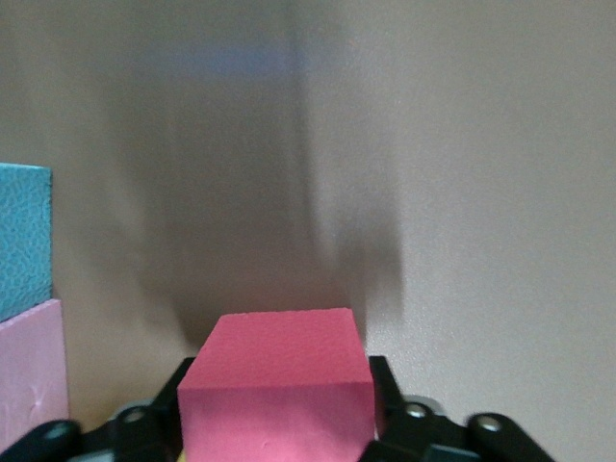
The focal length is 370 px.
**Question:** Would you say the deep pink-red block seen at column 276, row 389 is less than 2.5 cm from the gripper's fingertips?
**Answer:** no

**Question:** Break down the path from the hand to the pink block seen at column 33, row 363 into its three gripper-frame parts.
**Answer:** left 10.4 cm, up 0.7 cm and back 1.0 cm

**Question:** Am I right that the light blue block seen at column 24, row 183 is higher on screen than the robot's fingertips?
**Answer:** yes

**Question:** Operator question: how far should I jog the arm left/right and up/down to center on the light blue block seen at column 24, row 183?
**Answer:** left 10.2 cm and up 8.1 cm

